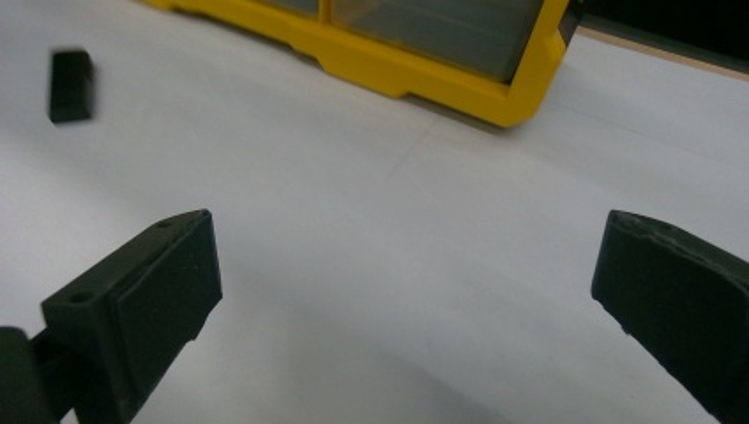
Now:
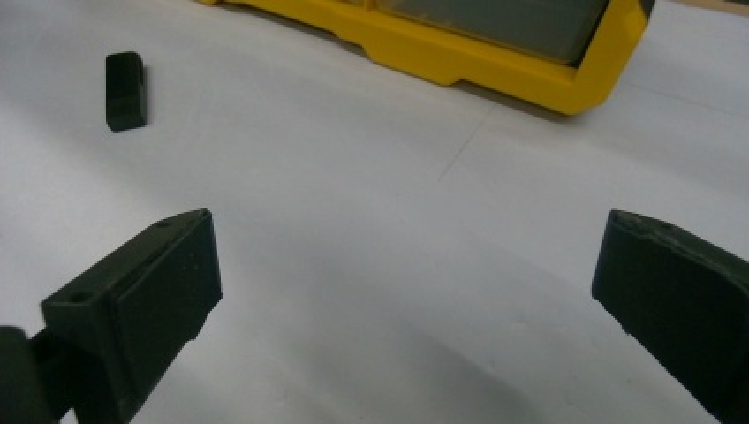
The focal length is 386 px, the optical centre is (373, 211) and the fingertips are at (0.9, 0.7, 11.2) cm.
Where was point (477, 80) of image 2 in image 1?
[424, 93]
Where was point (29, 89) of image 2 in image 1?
out of view
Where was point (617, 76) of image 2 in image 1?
[542, 93]
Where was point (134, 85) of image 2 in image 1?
[80, 80]
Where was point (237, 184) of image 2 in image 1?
[187, 182]
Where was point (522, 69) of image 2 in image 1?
[462, 84]
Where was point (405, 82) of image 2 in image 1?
[356, 93]
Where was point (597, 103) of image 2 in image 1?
[528, 117]
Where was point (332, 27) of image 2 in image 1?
[289, 39]
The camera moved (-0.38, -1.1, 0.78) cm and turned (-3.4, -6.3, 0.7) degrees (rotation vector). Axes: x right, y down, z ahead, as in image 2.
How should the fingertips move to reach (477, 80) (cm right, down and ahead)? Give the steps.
Same point in image 1: (424, 93)
Lens distortion: small
With the camera's turn undone = (424, 93) rotated by (3.4, 6.3, -0.7) degrees = (468, 64)
Disparity in y = 64 - 80 = -16 px
Pixels from centre = 64 - 211 = -147 px
Depth = (focal length * move down - pixels from centre * move ahead) / disparity = (386 * (-1.1) - (-147) * 0.78) / (-16) = (-424.6 - (-114.66)) / (-16) = -309.94 / (-16) = 19.4 cm
Right of the camera = (x - centre x) * depth / focal length = (477 - 373) * 19.4 / 386 = 5.2 cm
Down from the camera = (y - centre y) * depth / focal length = (80 - 211) * 19.4 / 386 = -6.6 cm
Offset = (right, down, depth) - fingertips = (5.2, -6.6, 19.4) - (0.9, 0.7, 11.2) = (4.3, -7.3, 8.2) cm
Between the fingers? no
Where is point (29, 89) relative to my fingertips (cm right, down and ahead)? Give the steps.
Same point in image 1: out of view, so can't triangulate
Depth by eye ≈ 20.8 cm
Right of the camera ≈ -18.8 cm
Down from the camera ≈ -6.7 cm
Offset = (right, down, depth) - fingertips = (-18.8, -6.7, 20.8) - (0.9, 0.7, 11.2) = (-19.7, -7.4, 9.6) cm
Between the fingers? no
